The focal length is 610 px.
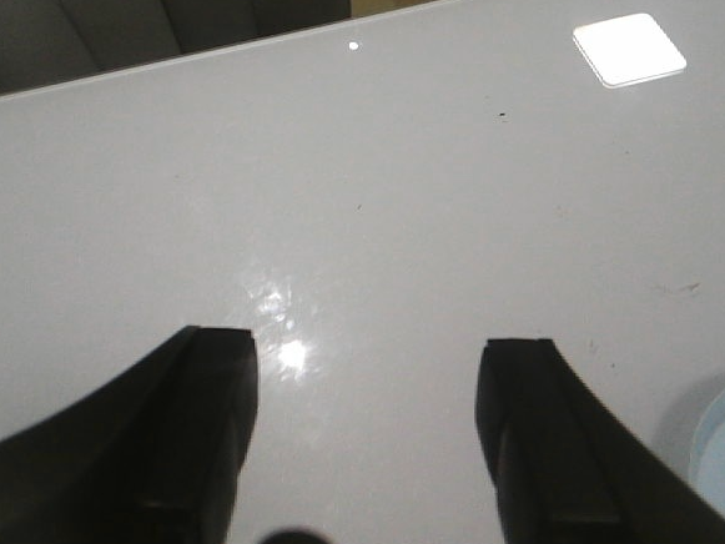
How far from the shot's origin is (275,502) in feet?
1.317

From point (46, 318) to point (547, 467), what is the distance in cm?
49.3

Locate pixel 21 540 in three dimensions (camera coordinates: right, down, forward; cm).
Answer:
(-3.4, 2.6, 6.3)

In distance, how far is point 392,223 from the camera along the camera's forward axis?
0.511m

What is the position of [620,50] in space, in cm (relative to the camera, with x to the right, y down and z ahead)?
(25.7, -22.1, 59.7)

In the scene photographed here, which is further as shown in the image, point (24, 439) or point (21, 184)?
point (21, 184)

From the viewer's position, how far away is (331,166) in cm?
55.2

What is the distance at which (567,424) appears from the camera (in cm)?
9.0

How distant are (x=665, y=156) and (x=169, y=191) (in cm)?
43.8

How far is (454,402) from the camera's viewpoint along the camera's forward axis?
424 millimetres

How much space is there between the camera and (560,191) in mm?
512

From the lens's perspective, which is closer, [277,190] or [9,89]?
[277,190]

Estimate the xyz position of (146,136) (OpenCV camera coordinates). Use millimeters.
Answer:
(-210, -132, 595)

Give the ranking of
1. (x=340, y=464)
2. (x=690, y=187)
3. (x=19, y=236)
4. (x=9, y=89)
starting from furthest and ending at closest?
1. (x=9, y=89)
2. (x=19, y=236)
3. (x=690, y=187)
4. (x=340, y=464)

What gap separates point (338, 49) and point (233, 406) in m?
0.600

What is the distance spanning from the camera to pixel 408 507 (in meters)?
0.392

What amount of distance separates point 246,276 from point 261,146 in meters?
0.144

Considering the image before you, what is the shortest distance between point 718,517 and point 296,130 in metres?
0.546

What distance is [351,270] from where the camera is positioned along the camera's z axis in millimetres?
490

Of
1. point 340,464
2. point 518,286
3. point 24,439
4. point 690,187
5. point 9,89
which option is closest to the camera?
point 24,439

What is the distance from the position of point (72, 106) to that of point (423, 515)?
0.521 metres

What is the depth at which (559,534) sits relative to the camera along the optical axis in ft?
0.247

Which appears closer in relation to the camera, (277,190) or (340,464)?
(340,464)
